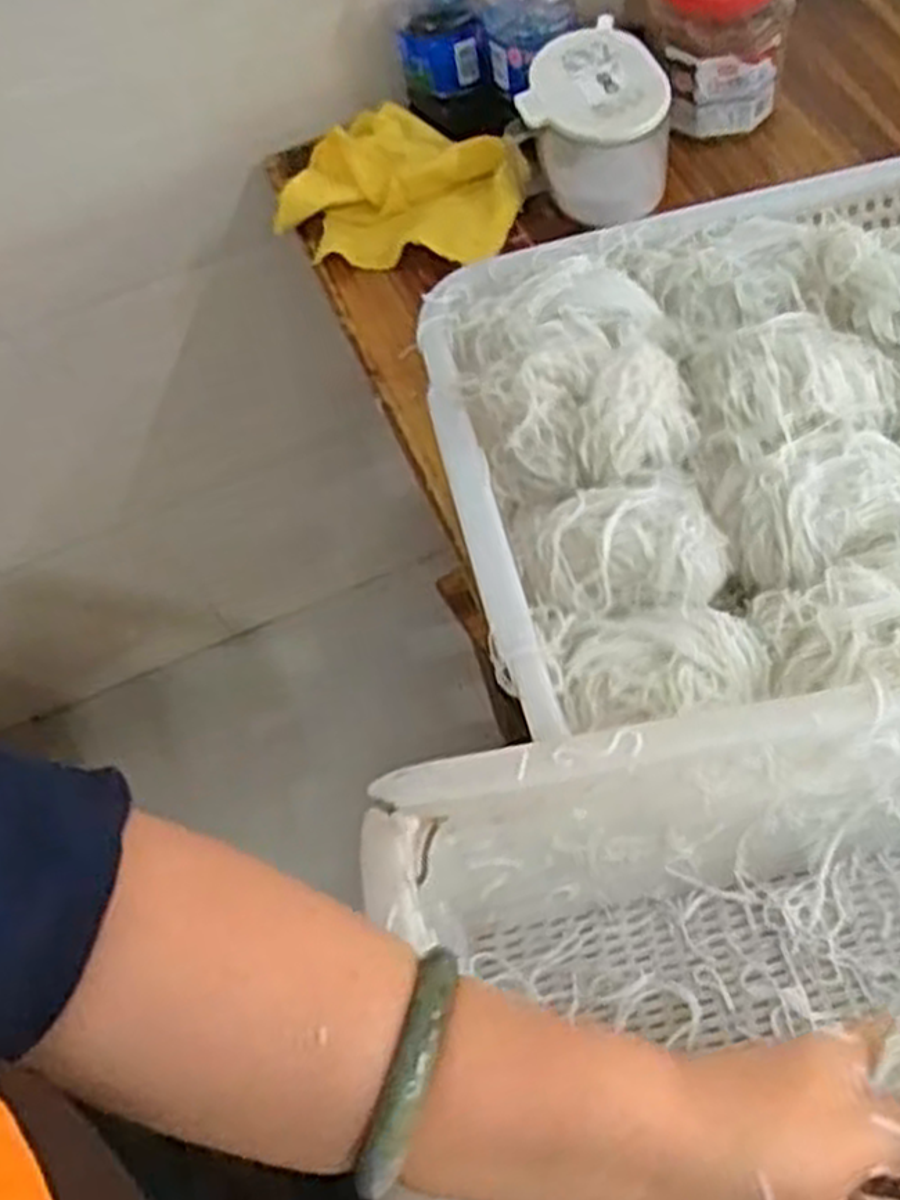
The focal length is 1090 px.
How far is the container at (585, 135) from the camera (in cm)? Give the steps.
Endpoints: (600, 18), (599, 229)
Real size ≈ 15.6 cm
Size in the image = √((600 − 599)² + (229 − 18)²) = 211 px
Distance = focal length × real size ÷ size in the image = 1090 × 15.6 ÷ 211 = 80.6 cm
